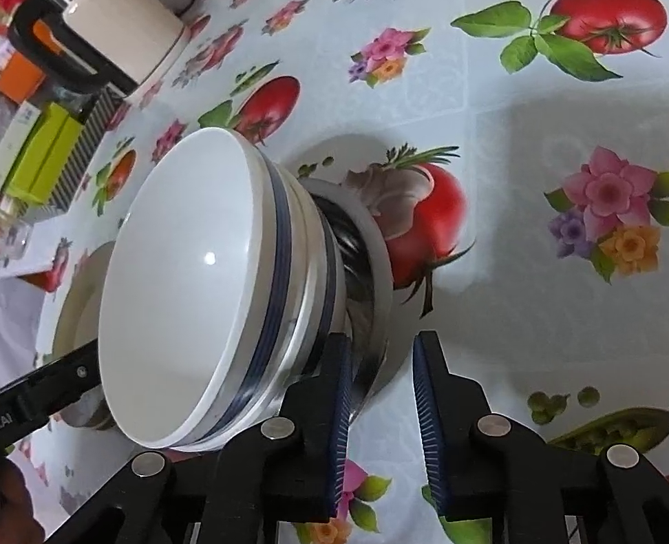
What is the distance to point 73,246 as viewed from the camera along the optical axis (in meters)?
0.463

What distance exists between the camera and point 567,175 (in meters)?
0.151

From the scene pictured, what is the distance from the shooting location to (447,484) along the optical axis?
0.068 meters

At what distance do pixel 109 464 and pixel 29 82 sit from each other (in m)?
0.707

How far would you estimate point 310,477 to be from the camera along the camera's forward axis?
0.072 metres

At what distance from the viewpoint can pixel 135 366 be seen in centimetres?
15.6

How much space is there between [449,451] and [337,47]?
28.6 cm

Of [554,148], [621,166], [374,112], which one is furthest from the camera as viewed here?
[374,112]

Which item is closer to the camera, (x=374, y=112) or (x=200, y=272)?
(x=200, y=272)

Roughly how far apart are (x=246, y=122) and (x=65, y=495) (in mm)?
379

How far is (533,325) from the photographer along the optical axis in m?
0.142

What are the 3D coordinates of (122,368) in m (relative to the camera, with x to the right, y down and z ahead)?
(-0.086, 0.040, 0.154)

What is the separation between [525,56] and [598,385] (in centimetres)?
16.4

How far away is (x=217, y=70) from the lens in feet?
1.277

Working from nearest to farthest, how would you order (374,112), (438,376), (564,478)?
(564,478) → (438,376) → (374,112)

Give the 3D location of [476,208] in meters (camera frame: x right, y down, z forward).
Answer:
(0.060, -0.026, 0.172)

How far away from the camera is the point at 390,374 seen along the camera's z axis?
0.170 metres

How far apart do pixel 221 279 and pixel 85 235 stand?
0.379 meters

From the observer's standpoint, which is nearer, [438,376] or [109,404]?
[438,376]

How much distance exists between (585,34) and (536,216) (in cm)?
11.1

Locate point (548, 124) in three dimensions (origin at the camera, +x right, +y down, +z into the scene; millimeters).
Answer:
(95, -65, 163)

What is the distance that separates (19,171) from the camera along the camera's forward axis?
1.670ft

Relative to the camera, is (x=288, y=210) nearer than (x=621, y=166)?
Yes
